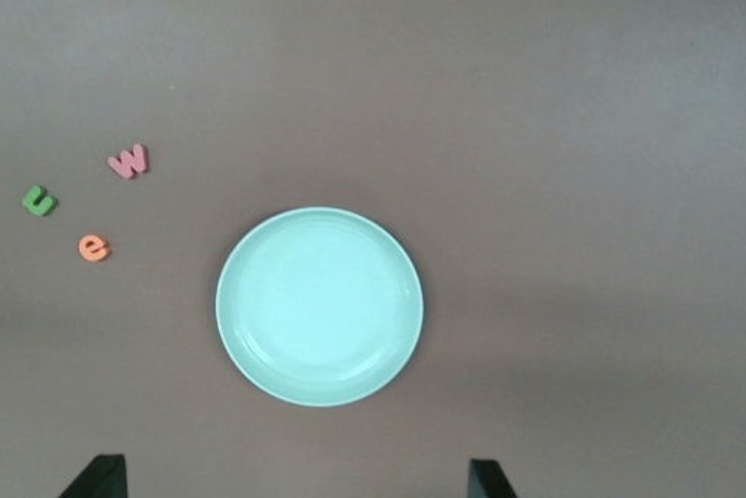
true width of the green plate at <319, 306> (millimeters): 198
